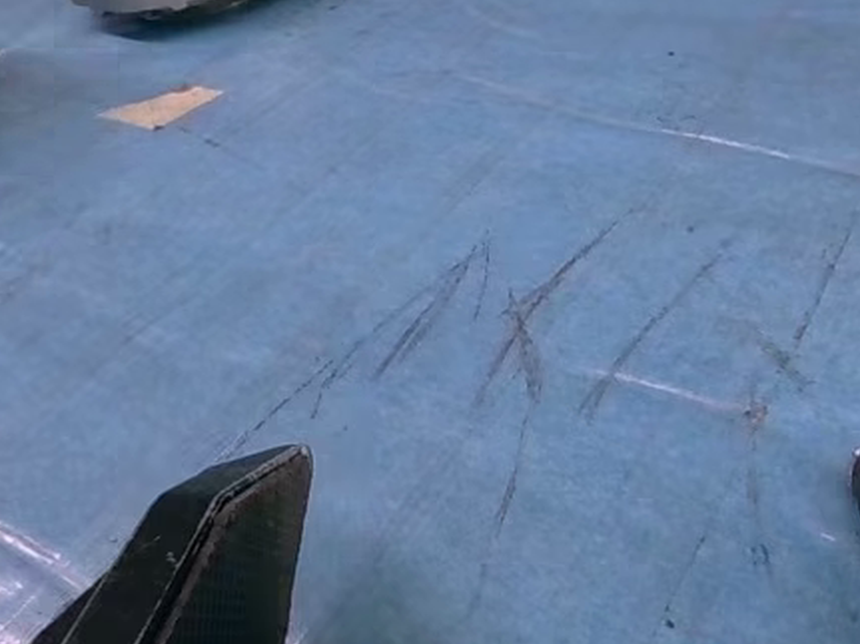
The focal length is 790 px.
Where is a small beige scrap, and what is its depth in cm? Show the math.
Position in the image: (152, 114)
Edges: (124, 122), (221, 92)
Size in the image = sqrt((221 - 124)**2 + (122 - 92)**2) = 102 px
Physical size ~ 2.8 cm
Distance from the camera = focal length * physical size / size in the image = 790 * 2.8 / 102 = 21.7 cm
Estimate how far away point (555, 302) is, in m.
0.14
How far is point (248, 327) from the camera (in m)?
0.15
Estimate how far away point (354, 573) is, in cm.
11.2
